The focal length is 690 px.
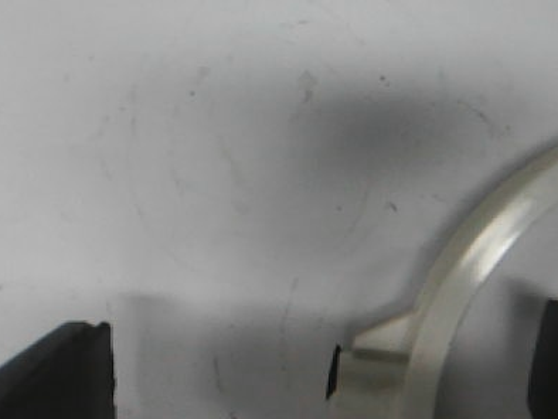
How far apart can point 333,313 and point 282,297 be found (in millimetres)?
11

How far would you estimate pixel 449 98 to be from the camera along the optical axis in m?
0.136

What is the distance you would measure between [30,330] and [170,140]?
1.92 inches

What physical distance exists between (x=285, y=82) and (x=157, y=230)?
4.0 cm

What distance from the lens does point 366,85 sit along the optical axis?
0.451 feet

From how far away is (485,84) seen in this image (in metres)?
0.135

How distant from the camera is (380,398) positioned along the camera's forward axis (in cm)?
12.6

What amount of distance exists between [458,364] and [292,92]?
0.064m

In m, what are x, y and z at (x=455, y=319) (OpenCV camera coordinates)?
(0.031, 0.019, 0.122)

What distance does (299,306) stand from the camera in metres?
0.141

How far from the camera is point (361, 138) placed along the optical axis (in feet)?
0.453

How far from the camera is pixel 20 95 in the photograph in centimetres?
14.6

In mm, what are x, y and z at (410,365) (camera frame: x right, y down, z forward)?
(24, 28, 124)

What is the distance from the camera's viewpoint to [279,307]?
14.1 centimetres

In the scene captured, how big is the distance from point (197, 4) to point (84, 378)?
7.6cm

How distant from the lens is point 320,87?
5.46 inches

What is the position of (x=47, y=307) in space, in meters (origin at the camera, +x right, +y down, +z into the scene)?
(-0.047, 0.020, 0.147)
